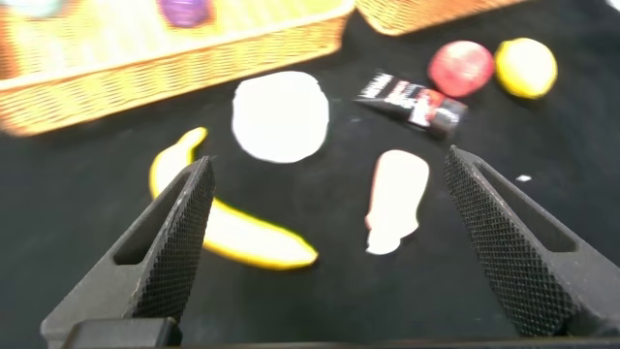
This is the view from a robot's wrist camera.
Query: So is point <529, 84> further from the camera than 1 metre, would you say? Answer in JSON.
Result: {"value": false}
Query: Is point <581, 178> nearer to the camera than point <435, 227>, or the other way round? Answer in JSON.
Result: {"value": "point <435, 227>"}
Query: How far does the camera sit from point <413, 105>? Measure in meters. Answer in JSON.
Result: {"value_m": 0.376}
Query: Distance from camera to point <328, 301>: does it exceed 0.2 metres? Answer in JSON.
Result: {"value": true}
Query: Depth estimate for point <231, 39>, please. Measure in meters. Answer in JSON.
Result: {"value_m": 0.330}
